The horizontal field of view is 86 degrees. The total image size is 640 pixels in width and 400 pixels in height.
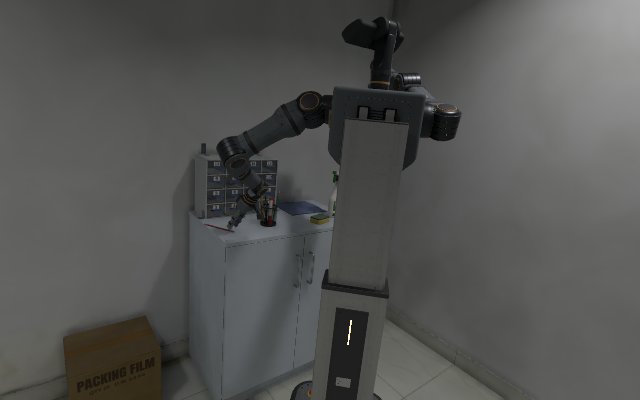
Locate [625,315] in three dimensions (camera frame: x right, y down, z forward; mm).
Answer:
(1318, 498, 1472)

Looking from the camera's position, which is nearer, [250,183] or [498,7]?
[250,183]

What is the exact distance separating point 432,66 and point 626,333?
1668mm

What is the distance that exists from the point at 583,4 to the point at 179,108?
1902 mm

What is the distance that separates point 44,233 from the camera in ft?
4.788

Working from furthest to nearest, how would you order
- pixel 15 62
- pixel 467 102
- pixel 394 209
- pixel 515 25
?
pixel 467 102, pixel 515 25, pixel 15 62, pixel 394 209

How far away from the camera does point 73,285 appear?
1.574 metres

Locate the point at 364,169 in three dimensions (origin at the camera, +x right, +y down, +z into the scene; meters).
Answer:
(0.124, -0.085, 0.948)

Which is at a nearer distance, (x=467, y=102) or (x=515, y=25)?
(x=515, y=25)

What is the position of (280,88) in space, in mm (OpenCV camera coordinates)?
(-227, -642, 1963)

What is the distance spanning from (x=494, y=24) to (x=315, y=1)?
0.986 m

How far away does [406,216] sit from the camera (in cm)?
236.2

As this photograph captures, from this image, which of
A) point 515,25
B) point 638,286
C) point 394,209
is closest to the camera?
point 394,209

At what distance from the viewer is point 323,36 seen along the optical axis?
2.050m

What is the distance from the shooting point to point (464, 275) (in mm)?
2051

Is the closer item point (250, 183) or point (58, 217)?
point (250, 183)

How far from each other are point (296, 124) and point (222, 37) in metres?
0.923

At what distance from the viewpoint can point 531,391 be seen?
70.79 inches

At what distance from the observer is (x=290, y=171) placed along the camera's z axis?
214.7 centimetres

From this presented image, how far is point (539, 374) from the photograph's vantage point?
1761mm

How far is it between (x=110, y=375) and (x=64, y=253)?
0.570 meters

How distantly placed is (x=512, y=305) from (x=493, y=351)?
315 millimetres

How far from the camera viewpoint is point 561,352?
1675 millimetres
